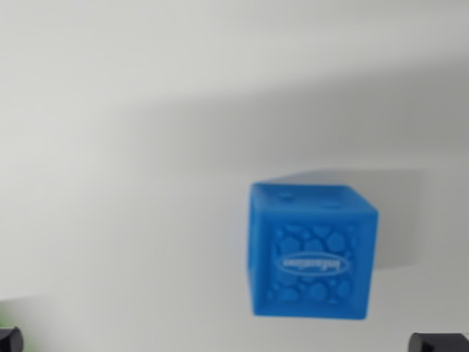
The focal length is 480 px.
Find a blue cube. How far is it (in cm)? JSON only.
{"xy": [312, 233], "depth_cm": 21.5}
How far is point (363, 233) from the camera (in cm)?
21.4
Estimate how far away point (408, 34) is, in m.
0.237
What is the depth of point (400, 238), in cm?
26.6
